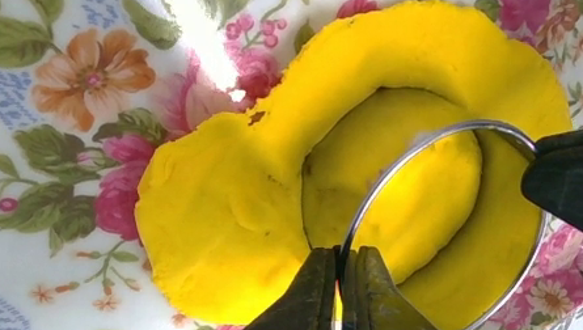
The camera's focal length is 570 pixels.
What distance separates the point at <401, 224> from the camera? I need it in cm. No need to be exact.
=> 15 centimeters.
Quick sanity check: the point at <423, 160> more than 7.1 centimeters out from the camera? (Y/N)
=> Y.
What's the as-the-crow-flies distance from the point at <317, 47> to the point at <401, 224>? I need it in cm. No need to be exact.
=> 5 centimeters.
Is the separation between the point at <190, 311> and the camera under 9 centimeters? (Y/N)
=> N.
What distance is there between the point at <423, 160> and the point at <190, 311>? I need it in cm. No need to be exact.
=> 7 centimeters.
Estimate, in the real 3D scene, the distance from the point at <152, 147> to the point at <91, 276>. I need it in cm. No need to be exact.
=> 4 centimeters.
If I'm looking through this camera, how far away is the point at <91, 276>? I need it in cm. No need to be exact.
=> 15 centimeters.
